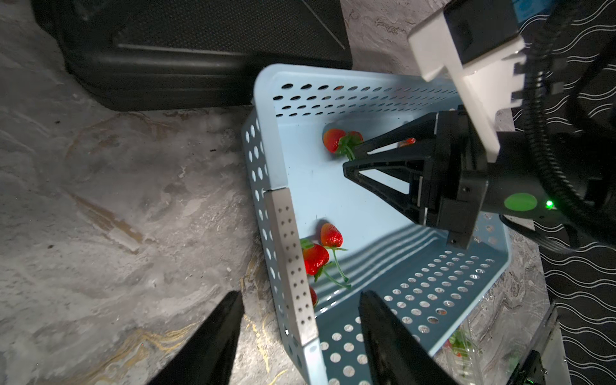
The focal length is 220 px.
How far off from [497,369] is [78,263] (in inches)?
24.26

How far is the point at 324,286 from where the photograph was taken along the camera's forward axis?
22.5cm

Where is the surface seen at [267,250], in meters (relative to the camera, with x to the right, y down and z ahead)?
(-0.034, 0.045, 0.181)

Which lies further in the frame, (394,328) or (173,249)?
(173,249)

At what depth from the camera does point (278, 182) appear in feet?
0.400

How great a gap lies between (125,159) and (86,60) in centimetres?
6.8

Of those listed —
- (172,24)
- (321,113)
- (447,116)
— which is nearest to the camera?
(172,24)

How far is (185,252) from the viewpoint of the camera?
16.3cm

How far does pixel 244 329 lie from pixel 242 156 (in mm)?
137

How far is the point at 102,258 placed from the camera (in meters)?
0.138

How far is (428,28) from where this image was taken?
5.13 inches

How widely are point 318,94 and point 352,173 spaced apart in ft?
0.249

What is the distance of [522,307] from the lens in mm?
498

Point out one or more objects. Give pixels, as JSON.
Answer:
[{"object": "clear container", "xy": [464, 344]}]

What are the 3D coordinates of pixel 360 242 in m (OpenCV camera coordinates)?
(0.061, 0.055, 0.256)

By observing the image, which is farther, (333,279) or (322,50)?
(333,279)

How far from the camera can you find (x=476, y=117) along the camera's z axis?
0.140 m

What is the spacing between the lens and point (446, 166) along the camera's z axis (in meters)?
0.160
